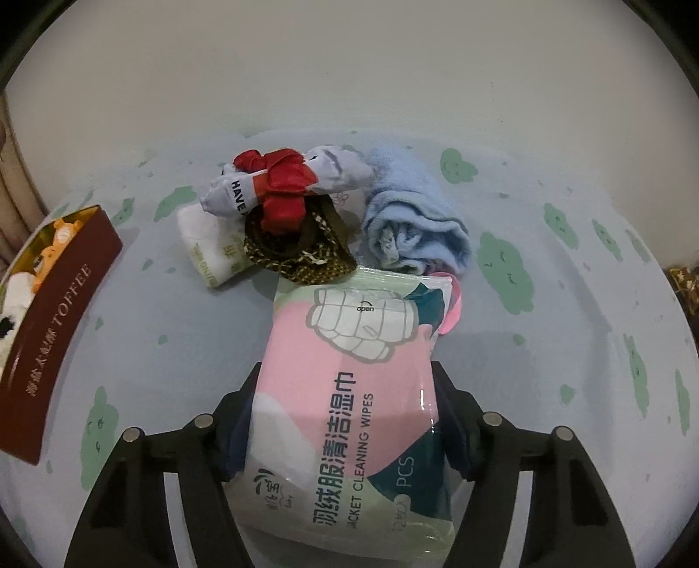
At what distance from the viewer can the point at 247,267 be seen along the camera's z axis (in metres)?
0.159

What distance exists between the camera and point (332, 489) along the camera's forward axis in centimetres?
6.9

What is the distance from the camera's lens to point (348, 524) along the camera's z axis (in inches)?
2.43

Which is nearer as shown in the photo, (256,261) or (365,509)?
(365,509)

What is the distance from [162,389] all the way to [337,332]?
10.3cm

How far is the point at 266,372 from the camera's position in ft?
0.313

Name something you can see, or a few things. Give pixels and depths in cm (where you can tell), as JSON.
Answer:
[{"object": "toffee tin", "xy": [53, 315]}, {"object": "wipes pack", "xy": [350, 393], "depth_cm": 9.0}, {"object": "blue towel", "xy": [415, 227], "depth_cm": 13.9}]

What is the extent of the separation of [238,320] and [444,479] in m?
0.128

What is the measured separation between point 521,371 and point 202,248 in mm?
199

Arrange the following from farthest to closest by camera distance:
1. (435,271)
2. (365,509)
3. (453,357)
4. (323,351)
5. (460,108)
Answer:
(460,108)
(435,271)
(453,357)
(323,351)
(365,509)

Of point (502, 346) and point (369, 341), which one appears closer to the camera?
point (369, 341)

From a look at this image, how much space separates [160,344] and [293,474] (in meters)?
0.114

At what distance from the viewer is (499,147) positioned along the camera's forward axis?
288 millimetres

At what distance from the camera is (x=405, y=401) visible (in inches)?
3.45

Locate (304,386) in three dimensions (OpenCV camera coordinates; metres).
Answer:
(-0.017, 0.032, 0.091)

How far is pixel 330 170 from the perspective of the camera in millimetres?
125

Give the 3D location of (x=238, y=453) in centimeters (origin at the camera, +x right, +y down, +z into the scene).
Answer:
(-3.6, 5.1, 7.1)

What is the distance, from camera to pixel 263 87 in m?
0.255
